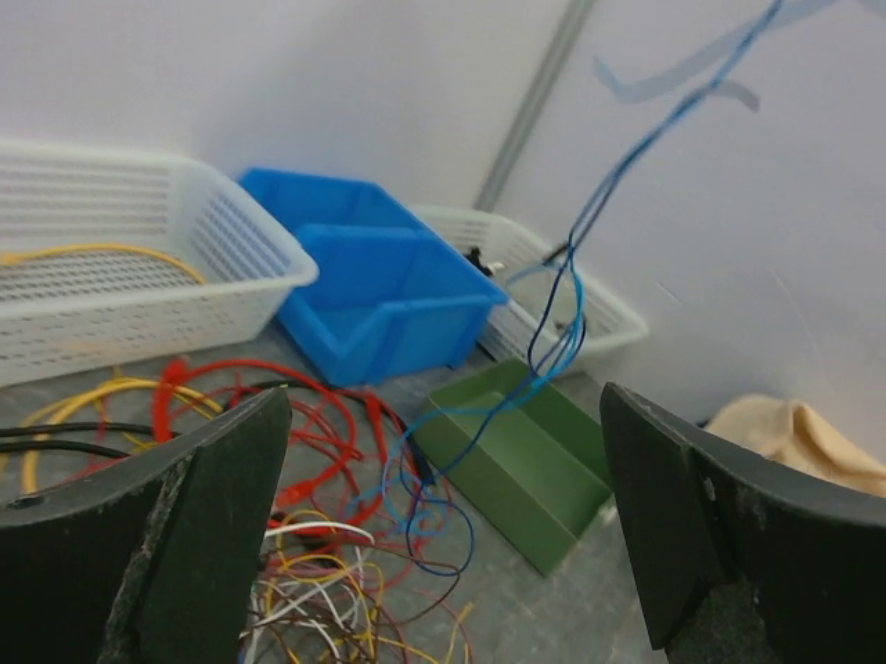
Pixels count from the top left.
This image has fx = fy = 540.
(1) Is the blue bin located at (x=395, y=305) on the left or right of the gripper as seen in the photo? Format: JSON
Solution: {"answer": "left"}
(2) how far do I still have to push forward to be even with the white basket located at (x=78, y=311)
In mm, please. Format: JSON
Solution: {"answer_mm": 173}
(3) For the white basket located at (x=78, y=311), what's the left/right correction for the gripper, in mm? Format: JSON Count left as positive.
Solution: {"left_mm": 261}
